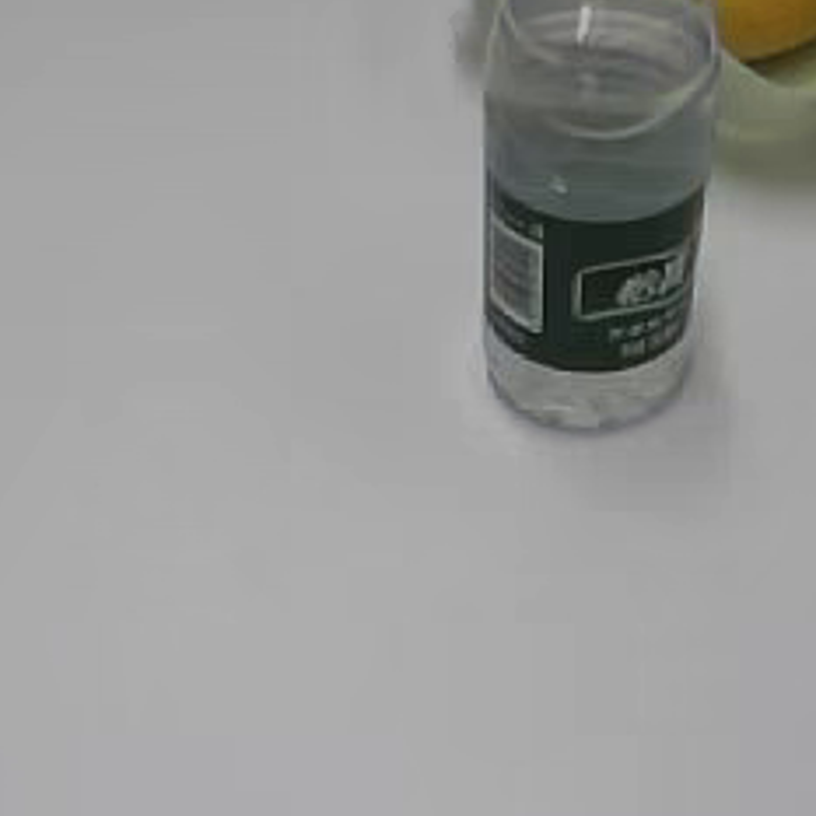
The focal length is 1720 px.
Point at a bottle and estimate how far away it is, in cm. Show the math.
Position in the image: (604, 33)
Opposite edges: (485, 96), (712, 96)
Apparent span = 712 − 485 = 227 px
True span ≈ 5.5 cm
Depth = focal length × true span / apparent span = 1720 × 5.5 / 227 = 41.7 cm
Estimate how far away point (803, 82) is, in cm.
58.2
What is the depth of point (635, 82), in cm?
40.6
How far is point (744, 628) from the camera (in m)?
0.437
